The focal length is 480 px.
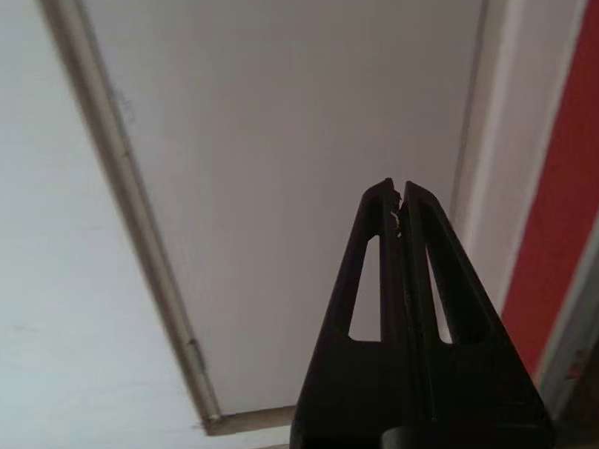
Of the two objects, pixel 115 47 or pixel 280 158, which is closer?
pixel 115 47

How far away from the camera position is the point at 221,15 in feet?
1.99

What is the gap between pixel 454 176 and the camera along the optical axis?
79.1 centimetres

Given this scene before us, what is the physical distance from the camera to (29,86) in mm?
615

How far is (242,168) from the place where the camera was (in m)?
0.75

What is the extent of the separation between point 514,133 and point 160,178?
0.54 m

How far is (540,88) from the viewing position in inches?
25.92

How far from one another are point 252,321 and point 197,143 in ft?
1.33

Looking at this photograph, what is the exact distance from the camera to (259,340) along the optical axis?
3.332 ft

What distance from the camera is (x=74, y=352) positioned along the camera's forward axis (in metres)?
0.93

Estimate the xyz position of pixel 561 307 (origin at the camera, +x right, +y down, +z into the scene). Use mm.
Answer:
(411, 131, 722)

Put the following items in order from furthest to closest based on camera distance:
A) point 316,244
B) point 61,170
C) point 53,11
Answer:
point 316,244
point 61,170
point 53,11

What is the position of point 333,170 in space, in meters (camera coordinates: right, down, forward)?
(0.055, -0.087, 0.763)

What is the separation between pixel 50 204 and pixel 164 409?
0.56 metres

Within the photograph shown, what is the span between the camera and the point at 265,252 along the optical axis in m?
0.86

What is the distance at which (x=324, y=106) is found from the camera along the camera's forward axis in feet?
2.27

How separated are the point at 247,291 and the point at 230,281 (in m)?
0.04

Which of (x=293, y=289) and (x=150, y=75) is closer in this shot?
(x=150, y=75)

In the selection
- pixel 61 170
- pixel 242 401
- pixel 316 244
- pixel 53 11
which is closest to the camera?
pixel 53 11

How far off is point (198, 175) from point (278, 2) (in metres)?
0.28

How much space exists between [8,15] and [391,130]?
490mm

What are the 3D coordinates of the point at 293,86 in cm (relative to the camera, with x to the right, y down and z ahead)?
(-0.7, -19.1, 67.0)
